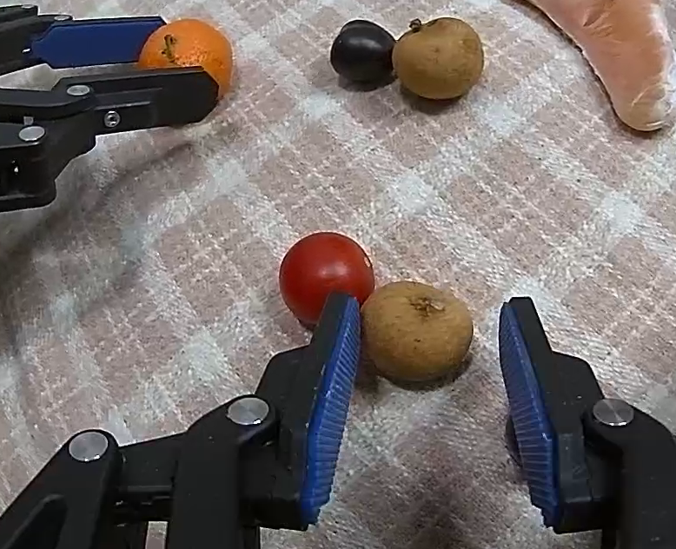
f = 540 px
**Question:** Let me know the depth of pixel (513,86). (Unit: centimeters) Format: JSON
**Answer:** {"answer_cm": 16.6}

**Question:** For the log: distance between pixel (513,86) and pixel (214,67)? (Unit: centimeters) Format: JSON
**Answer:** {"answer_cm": 10.6}

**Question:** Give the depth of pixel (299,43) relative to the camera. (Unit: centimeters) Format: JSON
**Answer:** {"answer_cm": 19.5}

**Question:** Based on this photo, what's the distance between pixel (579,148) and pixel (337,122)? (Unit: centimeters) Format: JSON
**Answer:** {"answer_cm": 8.1}

